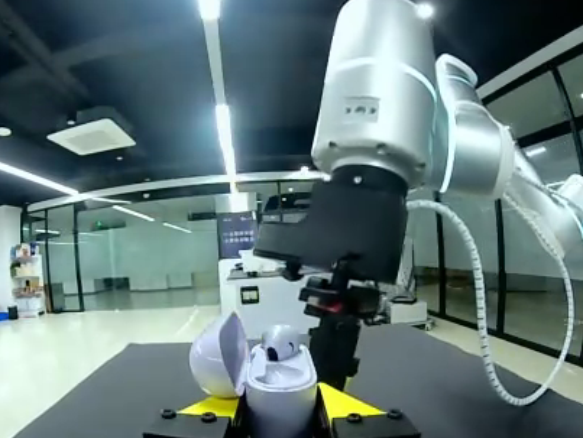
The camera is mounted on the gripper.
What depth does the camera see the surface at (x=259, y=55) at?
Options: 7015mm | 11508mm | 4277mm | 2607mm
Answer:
2607mm
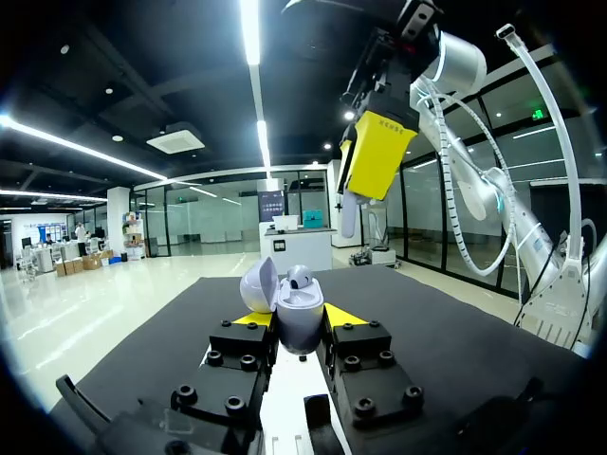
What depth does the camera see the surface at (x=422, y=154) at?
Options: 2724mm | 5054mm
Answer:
2724mm
